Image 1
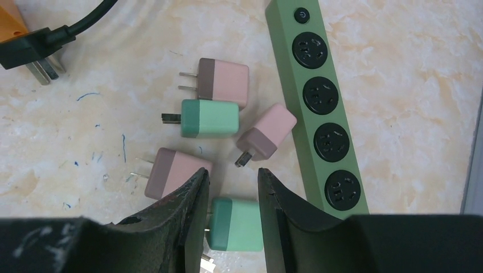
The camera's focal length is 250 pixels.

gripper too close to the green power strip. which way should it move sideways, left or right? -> left
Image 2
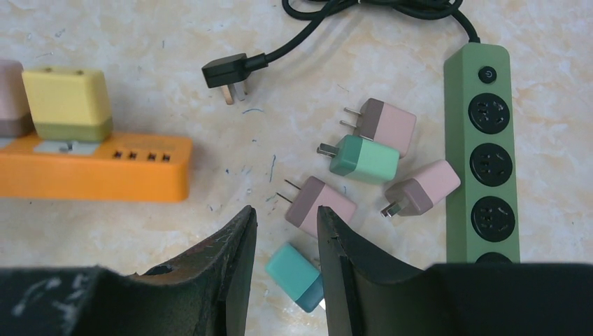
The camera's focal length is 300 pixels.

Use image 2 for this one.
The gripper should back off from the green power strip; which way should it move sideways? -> left
